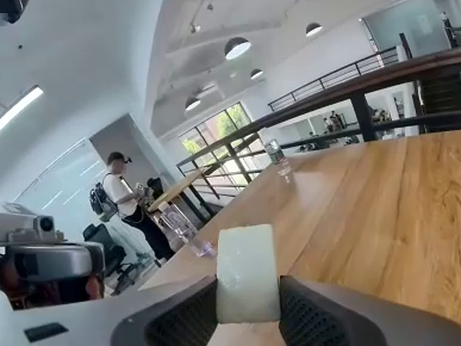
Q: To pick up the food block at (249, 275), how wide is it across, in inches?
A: About 1.4 in.
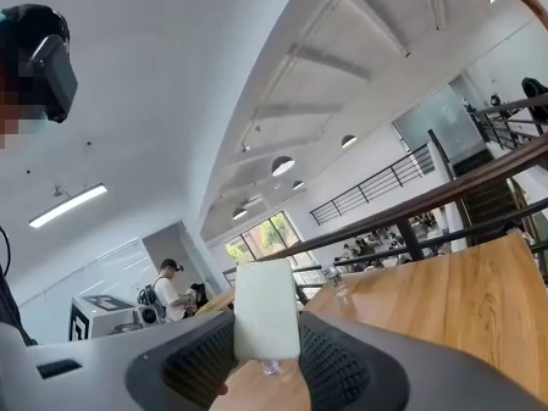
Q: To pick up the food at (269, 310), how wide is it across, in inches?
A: About 1.5 in.
